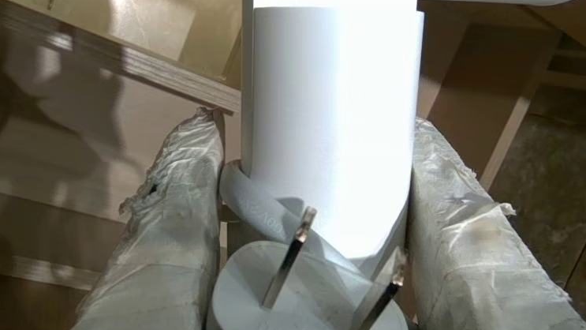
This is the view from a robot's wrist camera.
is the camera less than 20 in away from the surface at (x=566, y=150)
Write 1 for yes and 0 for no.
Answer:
0
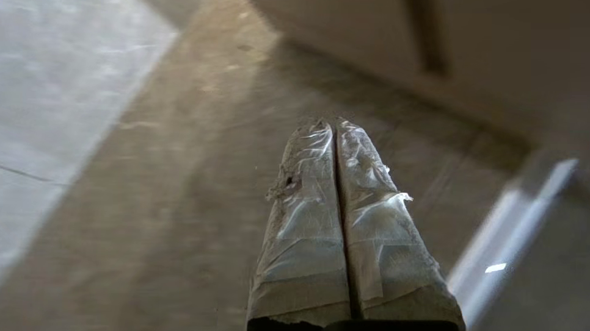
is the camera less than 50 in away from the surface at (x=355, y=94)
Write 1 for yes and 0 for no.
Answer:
1
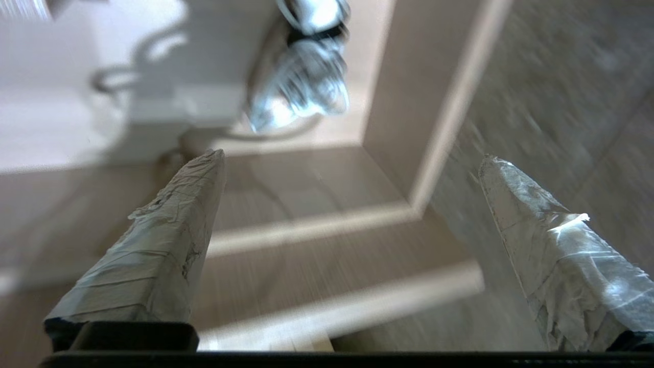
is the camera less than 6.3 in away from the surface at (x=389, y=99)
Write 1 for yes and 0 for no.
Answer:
0
